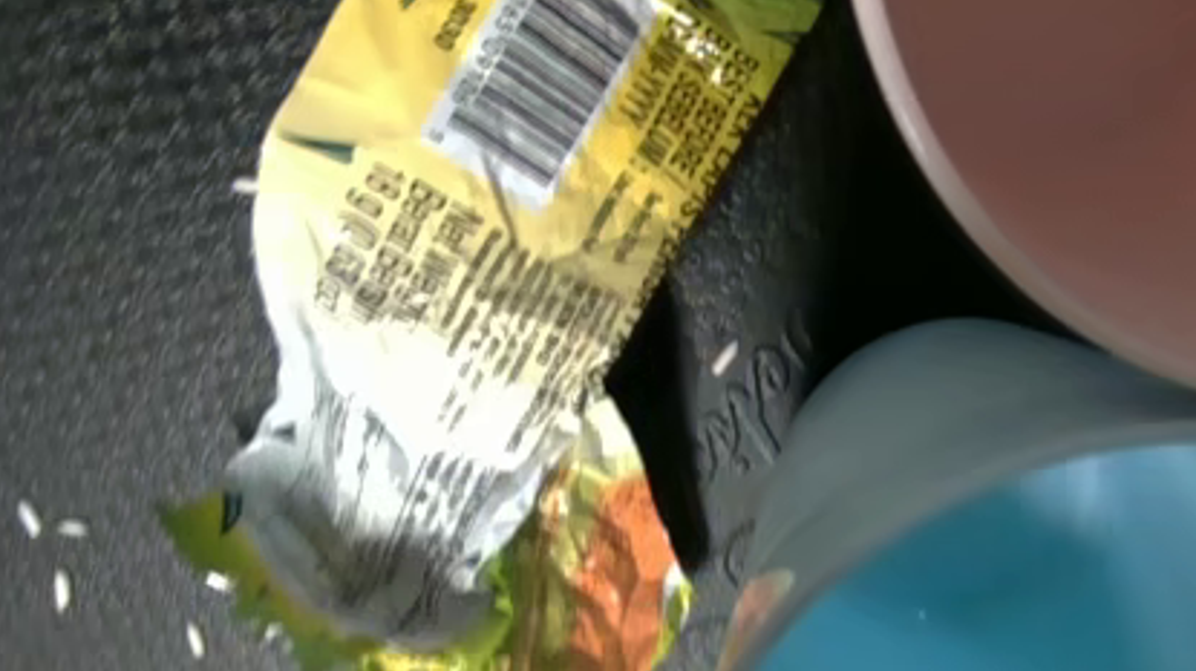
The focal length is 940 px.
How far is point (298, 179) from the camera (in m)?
0.116
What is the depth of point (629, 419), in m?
0.156
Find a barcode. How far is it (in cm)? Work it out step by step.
Pixel: (528, 107)
Endpoints: (502, 47), (602, 105)
Size in the image = √((602 - 502)² + (105 - 47)²) = 116 px
True size ≈ 1.4 cm
Depth = focal length · true size / size in the image = 940 · 1.4 / 116 = 11.3 cm
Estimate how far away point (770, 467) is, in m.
0.157
